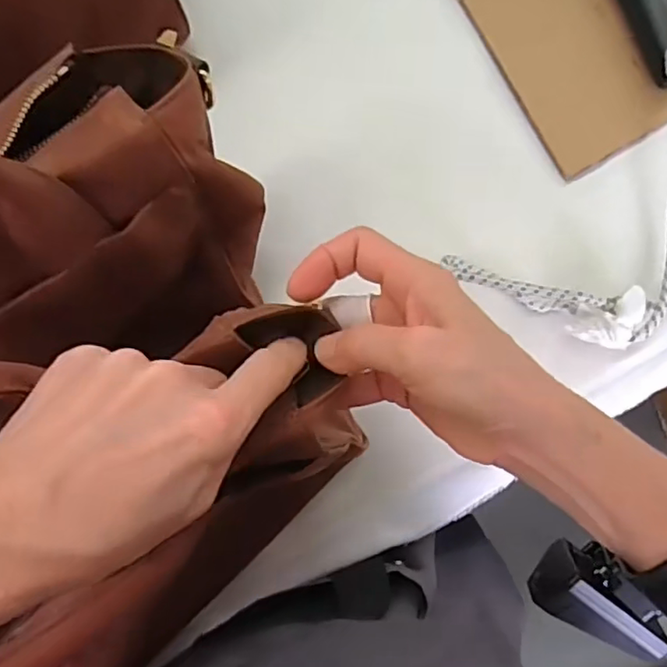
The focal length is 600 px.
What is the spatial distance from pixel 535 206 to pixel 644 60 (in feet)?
0.44

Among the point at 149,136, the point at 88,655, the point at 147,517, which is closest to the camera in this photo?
the point at 147,517

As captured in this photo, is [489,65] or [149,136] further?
[489,65]

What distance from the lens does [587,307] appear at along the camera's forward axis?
40.1cm

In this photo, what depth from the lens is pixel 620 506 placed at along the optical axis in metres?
0.23

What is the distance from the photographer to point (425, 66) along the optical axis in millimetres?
446

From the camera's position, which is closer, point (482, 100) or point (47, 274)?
point (47, 274)

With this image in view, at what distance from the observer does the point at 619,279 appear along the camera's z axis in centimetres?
42.2

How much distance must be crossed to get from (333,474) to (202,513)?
0.18 meters

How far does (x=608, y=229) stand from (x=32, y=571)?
407 millimetres

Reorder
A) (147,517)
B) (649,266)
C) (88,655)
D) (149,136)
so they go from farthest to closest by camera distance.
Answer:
(649,266)
(88,655)
(149,136)
(147,517)

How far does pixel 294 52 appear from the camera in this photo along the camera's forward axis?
0.45m

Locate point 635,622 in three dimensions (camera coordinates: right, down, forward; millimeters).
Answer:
(143, 137, 255)

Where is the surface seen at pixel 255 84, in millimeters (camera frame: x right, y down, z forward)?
(-48, -164, 443)

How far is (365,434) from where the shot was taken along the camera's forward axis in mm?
396

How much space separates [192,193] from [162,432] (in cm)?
16.1

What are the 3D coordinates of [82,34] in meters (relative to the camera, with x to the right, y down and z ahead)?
(-0.135, -0.162, 0.380)

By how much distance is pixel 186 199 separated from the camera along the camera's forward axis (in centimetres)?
32.3

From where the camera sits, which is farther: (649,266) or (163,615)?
(649,266)

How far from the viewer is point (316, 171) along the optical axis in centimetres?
43.1

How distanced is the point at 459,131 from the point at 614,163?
0.12 meters

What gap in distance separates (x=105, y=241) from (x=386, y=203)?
0.19m

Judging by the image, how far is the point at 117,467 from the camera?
194 mm
